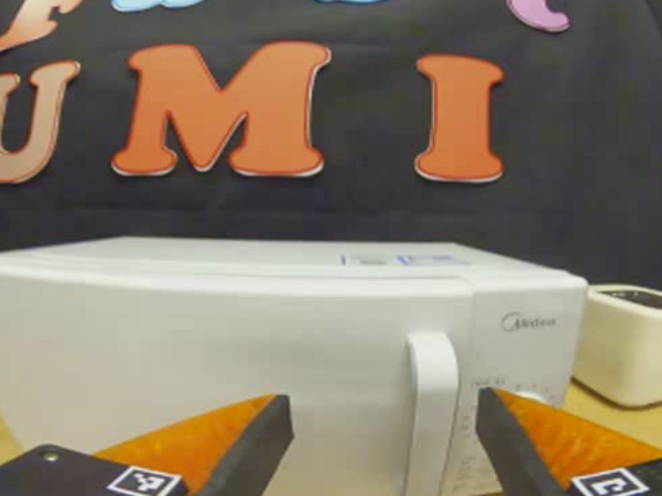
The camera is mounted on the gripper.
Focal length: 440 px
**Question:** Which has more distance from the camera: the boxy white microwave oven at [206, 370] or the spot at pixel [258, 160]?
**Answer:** That would be the spot at pixel [258, 160].

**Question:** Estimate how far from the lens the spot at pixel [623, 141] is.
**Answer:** Roughly 791mm.

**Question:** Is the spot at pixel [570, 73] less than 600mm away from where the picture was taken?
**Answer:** no

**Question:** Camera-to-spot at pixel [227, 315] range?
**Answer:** The depth is 229mm.

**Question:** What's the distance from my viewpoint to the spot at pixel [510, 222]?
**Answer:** It's about 778mm away.

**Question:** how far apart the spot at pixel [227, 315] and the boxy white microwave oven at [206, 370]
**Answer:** It comes to 41mm.

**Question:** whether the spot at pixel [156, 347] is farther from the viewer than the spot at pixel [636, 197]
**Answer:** no

